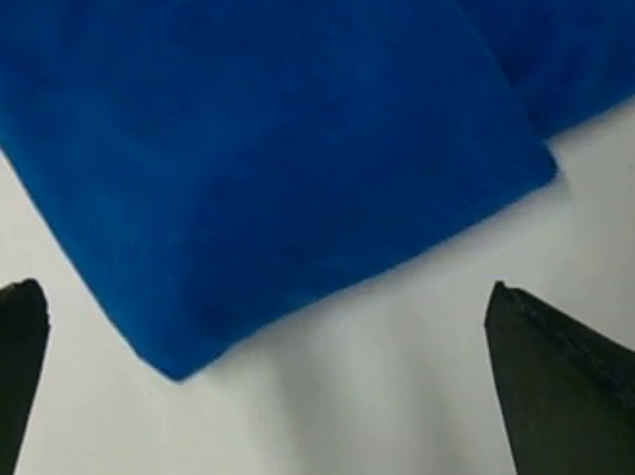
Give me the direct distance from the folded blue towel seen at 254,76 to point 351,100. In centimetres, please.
about 3 cm
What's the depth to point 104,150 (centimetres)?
about 21 cm
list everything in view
A blue cloth, a whitish surface and two dark gripper fingers.
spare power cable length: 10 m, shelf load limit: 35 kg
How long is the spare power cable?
10 m
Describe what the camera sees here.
A close view of a soft blue cloth lying on a pale, slightly shiny surface, with a dark gripper finger at each side of the frame.
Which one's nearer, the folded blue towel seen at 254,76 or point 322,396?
the folded blue towel seen at 254,76
